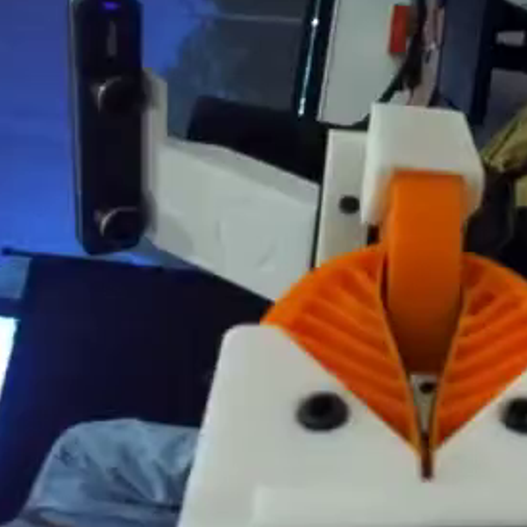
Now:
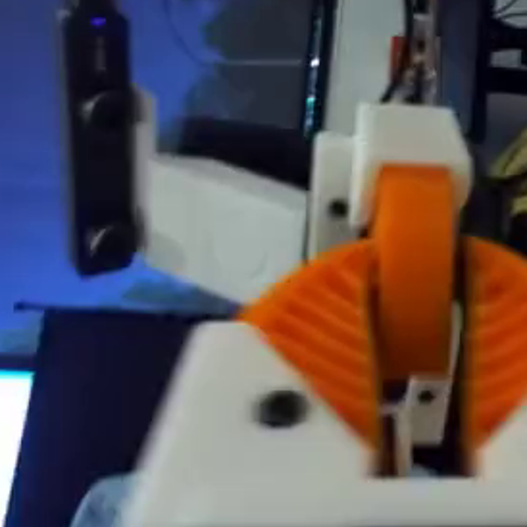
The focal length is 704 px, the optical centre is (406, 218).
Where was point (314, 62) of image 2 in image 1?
[313, 23]
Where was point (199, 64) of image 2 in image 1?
[193, 15]
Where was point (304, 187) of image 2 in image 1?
[316, 182]
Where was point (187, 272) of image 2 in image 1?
[195, 255]
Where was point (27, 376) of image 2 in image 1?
[11, 321]
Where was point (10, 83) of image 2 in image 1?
[2, 25]
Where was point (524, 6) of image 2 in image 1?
out of view
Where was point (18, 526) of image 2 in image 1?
out of view
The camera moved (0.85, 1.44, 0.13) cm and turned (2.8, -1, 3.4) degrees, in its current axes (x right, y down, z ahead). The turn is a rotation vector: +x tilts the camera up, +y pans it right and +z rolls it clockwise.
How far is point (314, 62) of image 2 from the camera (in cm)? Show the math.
Same point in image 1: (313, 23)
Lens distortion: small
With the camera's turn undone = (313, 23) rotated by (-2.8, 1, -3.4) degrees = (316, 65)
Disparity in y = 65 - 62 = 3 px, too small to triangulate
Depth by eye ≈ 262.4 cm
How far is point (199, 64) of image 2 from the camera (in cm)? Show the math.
Same point in image 1: (193, 15)
Lens distortion: small
With the camera's turn undone = (193, 15) rotated by (-2.8, 1, -3.4) degrees = (198, 65)
Disparity in x = 198 - 199 = -1 px, too small to triangulate
Depth by eye ≈ 259.0 cm
